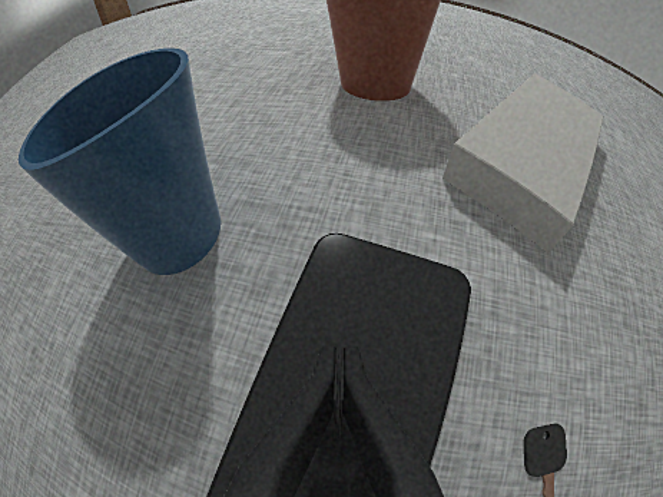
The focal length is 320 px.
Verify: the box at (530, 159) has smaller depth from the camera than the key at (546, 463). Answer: nope
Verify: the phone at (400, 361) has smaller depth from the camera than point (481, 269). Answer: yep
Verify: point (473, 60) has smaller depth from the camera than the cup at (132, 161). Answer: nope
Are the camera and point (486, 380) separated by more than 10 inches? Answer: nope
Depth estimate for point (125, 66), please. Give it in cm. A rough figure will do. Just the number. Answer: 11
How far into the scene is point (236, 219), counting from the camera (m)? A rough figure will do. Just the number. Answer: 0.17
